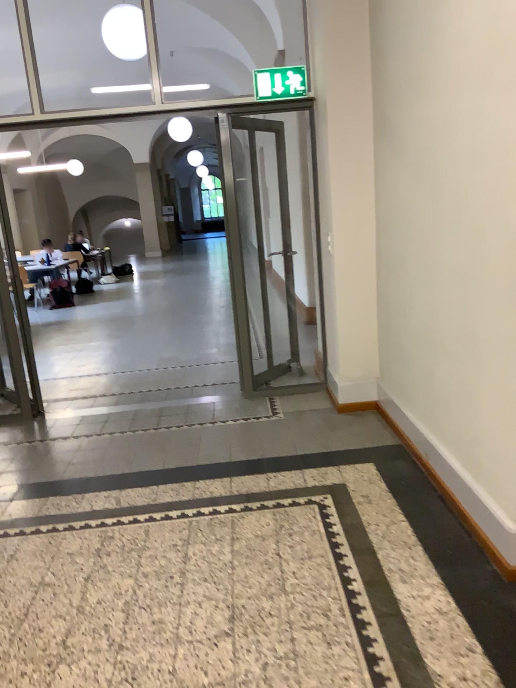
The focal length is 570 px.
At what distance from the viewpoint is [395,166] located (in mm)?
3209

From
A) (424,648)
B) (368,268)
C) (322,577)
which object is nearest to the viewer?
(424,648)

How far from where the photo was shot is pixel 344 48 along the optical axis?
359cm

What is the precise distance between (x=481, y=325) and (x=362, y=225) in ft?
5.43

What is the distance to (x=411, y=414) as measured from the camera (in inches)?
130

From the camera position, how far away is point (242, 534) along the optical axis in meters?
2.61

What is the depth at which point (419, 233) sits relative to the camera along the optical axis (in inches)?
114

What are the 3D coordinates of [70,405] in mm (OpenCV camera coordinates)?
(-1480, 549, 4523)

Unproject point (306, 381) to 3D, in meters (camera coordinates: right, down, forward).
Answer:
(0.40, 0.36, 4.60)

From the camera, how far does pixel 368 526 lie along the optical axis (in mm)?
2580

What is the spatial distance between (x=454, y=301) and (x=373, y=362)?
151 centimetres

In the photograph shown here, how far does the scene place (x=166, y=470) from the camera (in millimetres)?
3314

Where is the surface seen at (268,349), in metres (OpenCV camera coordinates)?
(0.10, 0.11, 4.84)

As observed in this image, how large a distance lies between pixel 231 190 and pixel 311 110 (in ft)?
2.63

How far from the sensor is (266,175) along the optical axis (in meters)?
4.17

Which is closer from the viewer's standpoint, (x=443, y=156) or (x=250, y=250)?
(x=443, y=156)

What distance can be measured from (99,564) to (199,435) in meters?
1.40

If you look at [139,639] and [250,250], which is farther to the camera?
[250,250]

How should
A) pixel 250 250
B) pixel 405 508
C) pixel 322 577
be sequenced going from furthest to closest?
pixel 250 250, pixel 405 508, pixel 322 577

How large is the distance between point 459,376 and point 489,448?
36 cm

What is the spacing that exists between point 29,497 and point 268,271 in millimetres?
2280

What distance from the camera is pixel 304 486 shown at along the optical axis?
301 centimetres

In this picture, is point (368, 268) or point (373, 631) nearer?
point (373, 631)
